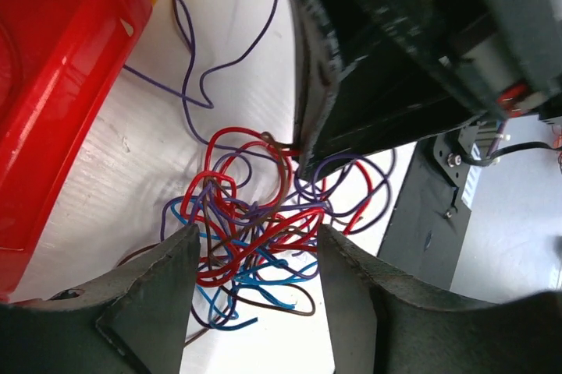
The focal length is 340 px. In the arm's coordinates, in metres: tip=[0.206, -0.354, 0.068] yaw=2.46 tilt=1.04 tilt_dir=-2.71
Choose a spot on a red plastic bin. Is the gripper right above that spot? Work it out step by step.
Red plastic bin: pixel (28, 56)
Where the gripper would land: (219, 226)
Gap right in the picture ~ -0.085 m
Gap up in the picture ~ 0.074 m
Picture right, in the arm's axes = (cos(yaw), sin(yaw)) = (cos(2.46), sin(2.46)) = (-0.777, 0.630)
Picture up, in the arm's axes = (-sin(yaw), cos(yaw)) = (-0.630, -0.777)
Move = gap right * picture right + gap up * picture up = -0.085 * (-0.777, 0.630) + 0.074 * (-0.630, -0.777) = (0.019, -0.111) m
New position = tip + move = (0.206, -0.354) + (0.019, -0.111) = (0.225, -0.465) m
Distance to move = sqrt(0.019**2 + (-0.111)**2) = 0.113 m
Lined up (within 0.02 m)? 0.113 >= 0.02, so no
